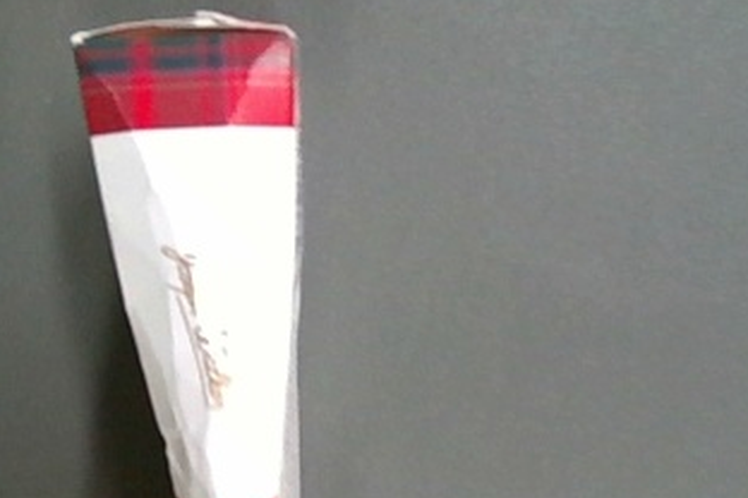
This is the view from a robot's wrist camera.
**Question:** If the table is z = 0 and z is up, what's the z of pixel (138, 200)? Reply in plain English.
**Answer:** Pixel (138, 200) is 4.1 in above the table.

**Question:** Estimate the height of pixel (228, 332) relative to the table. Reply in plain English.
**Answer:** Measured up from the table, pixel (228, 332) is at 4.2 in.

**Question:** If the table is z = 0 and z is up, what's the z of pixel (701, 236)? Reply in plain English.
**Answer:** Relative to the table, the height of pixel (701, 236) is 0.0 in.

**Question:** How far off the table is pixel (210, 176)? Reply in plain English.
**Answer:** Measured up from the table, pixel (210, 176) is at 4.1 in.

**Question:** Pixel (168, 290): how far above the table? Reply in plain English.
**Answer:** Measured up from the table, pixel (168, 290) is at 4.2 in.

